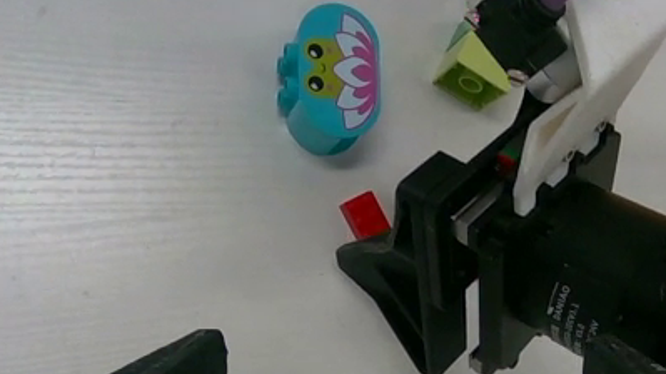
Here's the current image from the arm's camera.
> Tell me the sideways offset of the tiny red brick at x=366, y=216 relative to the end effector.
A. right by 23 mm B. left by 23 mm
B
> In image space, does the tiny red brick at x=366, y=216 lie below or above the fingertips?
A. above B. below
A
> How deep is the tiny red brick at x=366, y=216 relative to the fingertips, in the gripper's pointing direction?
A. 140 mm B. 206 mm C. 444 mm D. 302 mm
A
